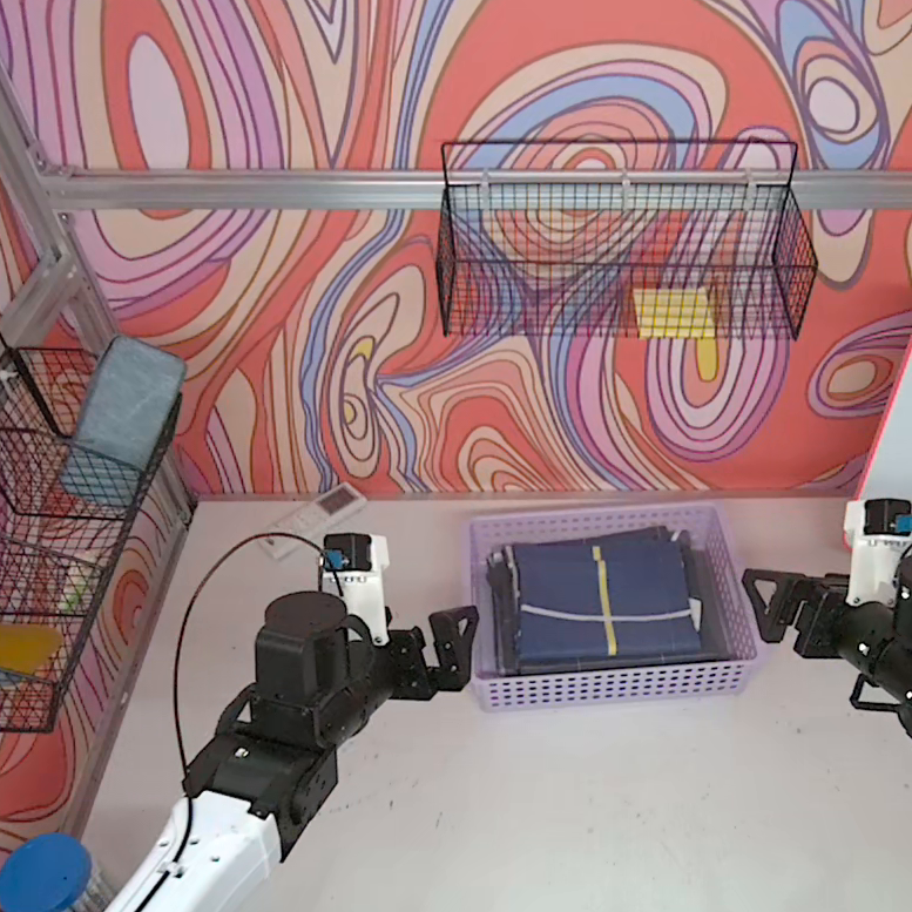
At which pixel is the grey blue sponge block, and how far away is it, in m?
(134, 391), 0.822 m
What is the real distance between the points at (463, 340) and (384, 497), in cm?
27.2
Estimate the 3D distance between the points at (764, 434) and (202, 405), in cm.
76.2
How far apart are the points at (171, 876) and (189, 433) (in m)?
0.824
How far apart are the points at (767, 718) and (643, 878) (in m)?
0.242
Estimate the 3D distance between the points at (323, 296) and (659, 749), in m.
0.666
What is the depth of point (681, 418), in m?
1.178
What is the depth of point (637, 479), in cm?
125.3
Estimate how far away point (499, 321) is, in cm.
105.6
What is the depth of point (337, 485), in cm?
123.7
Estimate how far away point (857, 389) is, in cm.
114.3
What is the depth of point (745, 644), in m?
1.005
